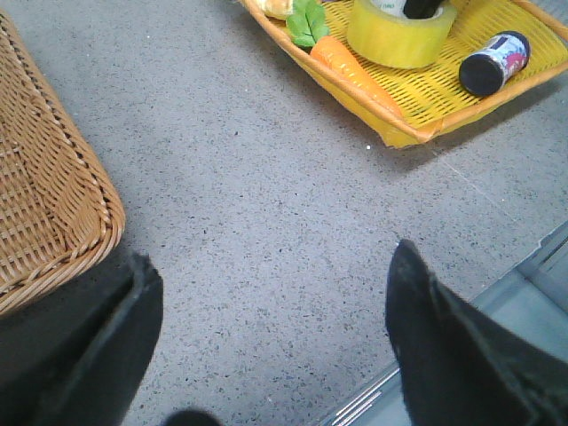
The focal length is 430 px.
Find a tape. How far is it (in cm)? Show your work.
Position in the image: (395, 42)
Opposite edges: (347, 33), (446, 35)
Apparent span = sqrt((446 - 347)^2 + (35 - 33)^2) = 99 px
True span: about 10.6 cm
Distance from the camera = focal length * true span / apparent span = 430 * 10.6 / 99 = 46.0 cm
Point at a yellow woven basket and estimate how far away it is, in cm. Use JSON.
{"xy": [437, 106], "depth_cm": 46.0}
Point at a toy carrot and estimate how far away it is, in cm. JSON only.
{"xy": [306, 26], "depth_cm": 47.4}
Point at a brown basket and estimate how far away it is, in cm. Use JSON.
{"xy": [62, 212], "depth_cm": 31.7}
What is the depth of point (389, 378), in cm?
28.6
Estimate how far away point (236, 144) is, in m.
0.411
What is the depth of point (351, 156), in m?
0.412
